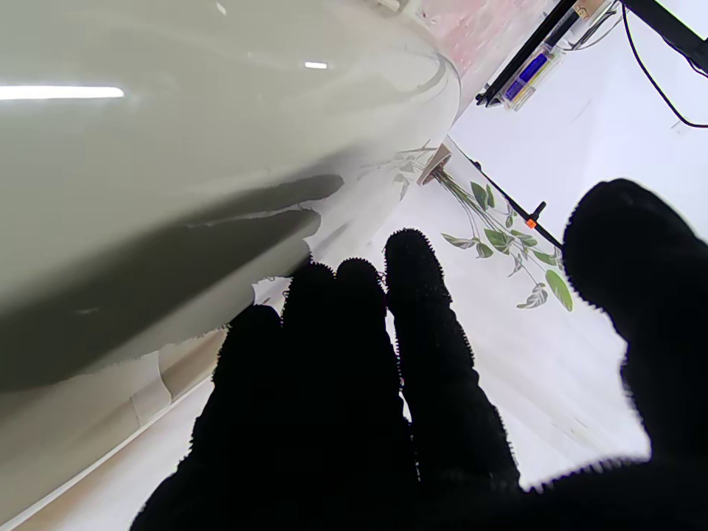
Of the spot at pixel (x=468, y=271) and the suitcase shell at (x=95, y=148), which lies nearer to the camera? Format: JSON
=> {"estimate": "suitcase shell at (x=95, y=148)"}
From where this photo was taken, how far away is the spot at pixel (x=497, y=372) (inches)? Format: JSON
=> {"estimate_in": 28.0}
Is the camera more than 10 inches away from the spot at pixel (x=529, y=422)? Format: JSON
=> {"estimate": true}
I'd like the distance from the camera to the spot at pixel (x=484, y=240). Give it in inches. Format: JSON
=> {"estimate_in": 39.9}
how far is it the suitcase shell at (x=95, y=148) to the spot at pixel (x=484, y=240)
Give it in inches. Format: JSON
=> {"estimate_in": 40.2}
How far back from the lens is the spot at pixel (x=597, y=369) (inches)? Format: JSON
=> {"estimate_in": 34.0}
